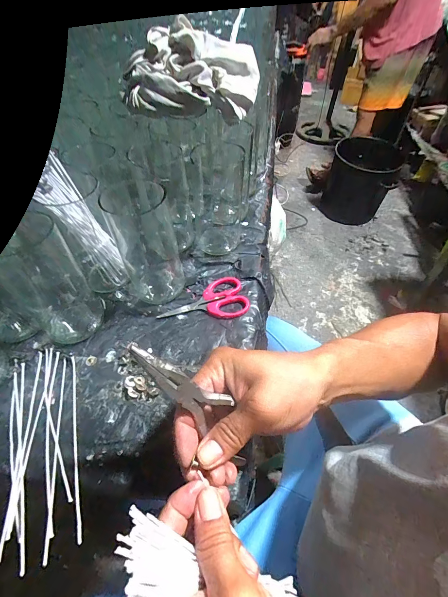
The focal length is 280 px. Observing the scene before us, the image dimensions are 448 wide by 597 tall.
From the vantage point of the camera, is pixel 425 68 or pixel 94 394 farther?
pixel 425 68

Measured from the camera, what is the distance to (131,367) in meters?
0.31

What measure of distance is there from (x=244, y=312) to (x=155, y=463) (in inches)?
7.43

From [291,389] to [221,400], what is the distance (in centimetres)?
5.4

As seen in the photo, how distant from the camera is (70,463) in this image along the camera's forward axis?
25.5cm

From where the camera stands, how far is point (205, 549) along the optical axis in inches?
6.79

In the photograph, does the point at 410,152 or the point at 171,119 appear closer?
the point at 171,119

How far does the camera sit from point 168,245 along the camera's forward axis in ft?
1.34

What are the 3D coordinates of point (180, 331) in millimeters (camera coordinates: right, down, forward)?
(-54, 40, 346)

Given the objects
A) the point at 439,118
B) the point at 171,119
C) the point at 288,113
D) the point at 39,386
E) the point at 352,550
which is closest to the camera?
the point at 352,550

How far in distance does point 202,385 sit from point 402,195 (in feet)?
6.94

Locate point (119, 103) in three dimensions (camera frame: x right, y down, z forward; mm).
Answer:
(-173, -323, 469)

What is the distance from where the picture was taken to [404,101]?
5.791 feet

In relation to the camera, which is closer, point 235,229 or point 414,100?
point 235,229

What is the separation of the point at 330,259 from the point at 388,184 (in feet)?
1.55

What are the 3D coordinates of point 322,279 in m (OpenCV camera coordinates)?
(0.484, -0.094, 1.391)

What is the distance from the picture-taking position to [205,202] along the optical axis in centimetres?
45.9

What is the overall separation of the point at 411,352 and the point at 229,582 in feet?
0.92

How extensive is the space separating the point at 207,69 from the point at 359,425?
0.61 metres

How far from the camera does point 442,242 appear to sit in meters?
1.46

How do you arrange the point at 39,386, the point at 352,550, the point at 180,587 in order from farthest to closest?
the point at 39,386 → the point at 352,550 → the point at 180,587

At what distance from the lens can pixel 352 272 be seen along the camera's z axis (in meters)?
1.43

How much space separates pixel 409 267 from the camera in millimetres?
1455
